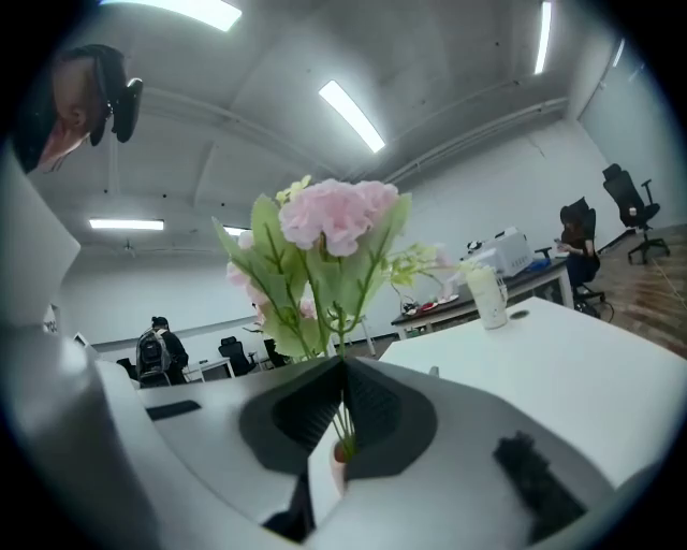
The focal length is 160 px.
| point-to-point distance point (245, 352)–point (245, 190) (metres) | 3.48 |
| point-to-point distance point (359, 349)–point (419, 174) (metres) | 3.75 |
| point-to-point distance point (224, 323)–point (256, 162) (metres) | 3.39 |
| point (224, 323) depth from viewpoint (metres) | 3.16 |
